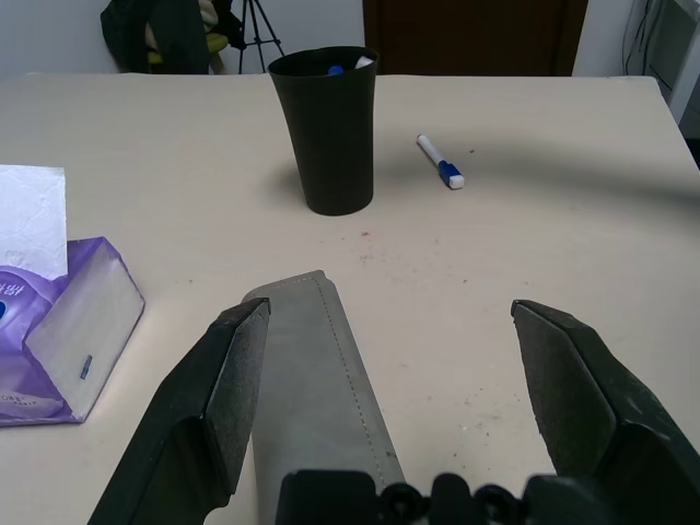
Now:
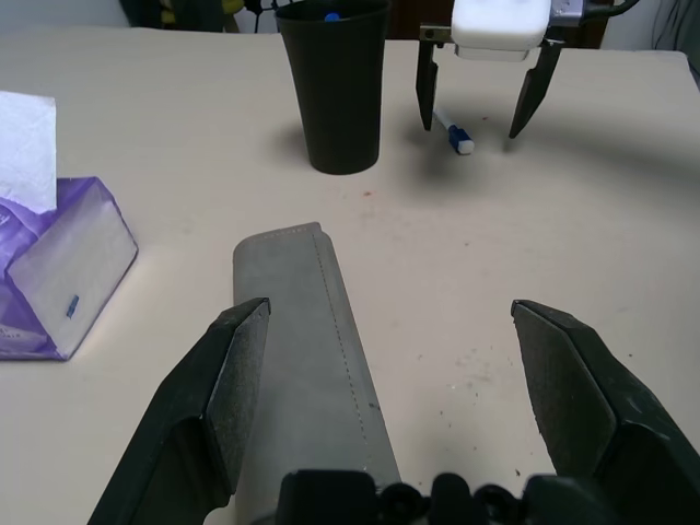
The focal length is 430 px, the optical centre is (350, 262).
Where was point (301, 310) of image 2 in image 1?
[312, 360]
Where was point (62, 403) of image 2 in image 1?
[81, 467]
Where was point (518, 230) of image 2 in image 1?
[514, 263]
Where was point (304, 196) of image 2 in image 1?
[304, 239]
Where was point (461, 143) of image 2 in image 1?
[451, 179]
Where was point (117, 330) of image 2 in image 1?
[130, 388]
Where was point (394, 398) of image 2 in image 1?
[408, 443]
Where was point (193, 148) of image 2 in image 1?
[191, 195]
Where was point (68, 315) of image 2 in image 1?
[82, 377]
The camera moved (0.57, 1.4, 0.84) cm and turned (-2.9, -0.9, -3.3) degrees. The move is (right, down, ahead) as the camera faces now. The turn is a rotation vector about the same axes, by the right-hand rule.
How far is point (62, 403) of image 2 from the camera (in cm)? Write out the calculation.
Same point in image 1: (81, 467)
Lens distortion: small
With the camera's turn undone = (81, 467) rotated by (2.9, 0.9, 3.3) degrees = (86, 424)
Disparity in x = 86 - 62 = 24 px
Pixels from centre = 86 - 350 = -264 px
Depth = (focal length × move right - pixels from centre × move ahead) / disparity = (430 × 0.57 - (-264) × 0.84) / 24 = (245.1 - (-221.76)) / 24 = 466.86 / 24 = 19.5 cm
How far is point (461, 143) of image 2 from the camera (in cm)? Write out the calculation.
Same point in image 1: (451, 179)
Lens distortion: small
With the camera's turn undone = (451, 179) rotated by (2.9, 0.9, 3.3) degrees = (465, 162)
Disparity in y = 162 - 143 = 19 px
Pixels from centre = 162 - 262 = -100 px
Depth = (focal length × move down - pixels from centre × move ahead) / disparity = (430 × 1.4 - (-100) × 0.84) / 19 = (602 - (-84)) / 19 = 686 / 19 = 36.1 cm
